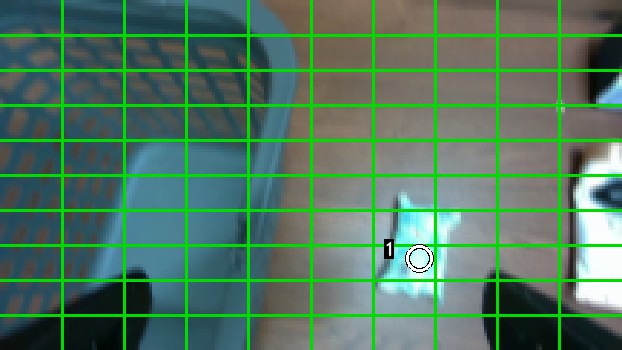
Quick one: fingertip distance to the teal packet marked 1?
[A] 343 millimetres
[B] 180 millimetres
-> A
